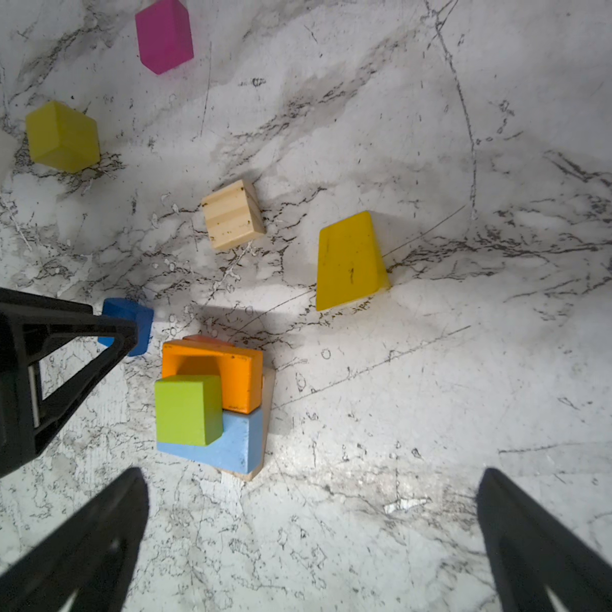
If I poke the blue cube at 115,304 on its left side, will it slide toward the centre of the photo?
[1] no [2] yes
[2] yes
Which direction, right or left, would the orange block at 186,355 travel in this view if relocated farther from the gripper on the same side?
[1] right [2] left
[2] left
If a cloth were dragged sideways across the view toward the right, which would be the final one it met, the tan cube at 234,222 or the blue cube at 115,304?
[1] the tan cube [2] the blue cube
[1] the tan cube
